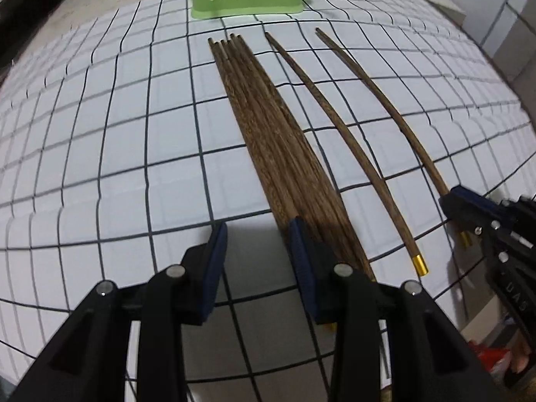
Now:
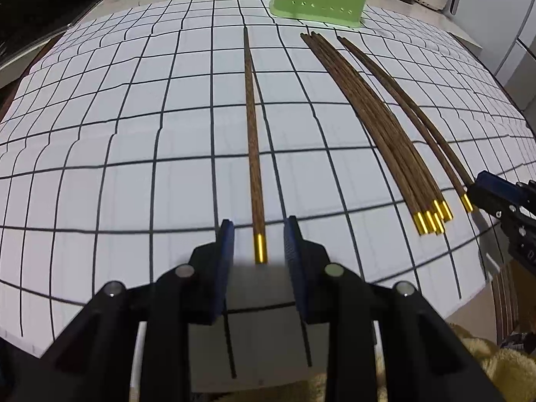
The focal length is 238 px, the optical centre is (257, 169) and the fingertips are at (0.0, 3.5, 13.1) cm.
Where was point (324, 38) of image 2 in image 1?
[244, 41]
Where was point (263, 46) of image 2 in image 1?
[165, 72]
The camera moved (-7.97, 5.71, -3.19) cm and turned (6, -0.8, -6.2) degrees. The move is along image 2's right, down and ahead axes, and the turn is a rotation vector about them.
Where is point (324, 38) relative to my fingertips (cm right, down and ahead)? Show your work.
Same point in image 1: (244, 41)
Lens distortion: too large to triangulate
Depth: about 25.0 cm
Right of the camera: about 8.1 cm
Down from the camera: about -15.9 cm
From the fingertips = (right, down, depth) - fingertips = (8.1, -15.9, 25.0) - (0.0, 3.5, 13.1) = (8.1, -19.4, 11.9) cm
Between the fingers? no
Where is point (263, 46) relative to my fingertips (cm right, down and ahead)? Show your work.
Same point in image 1: (165, 72)
Lens distortion: too large to triangulate
Depth: about 23.6 cm
Right of the camera: about 0.6 cm
Down from the camera: about -13.4 cm
From the fingertips = (right, down, depth) - fingertips = (0.6, -13.4, 23.6) - (0.0, 3.5, 13.1) = (0.6, -16.9, 10.5) cm
Between the fingers? no
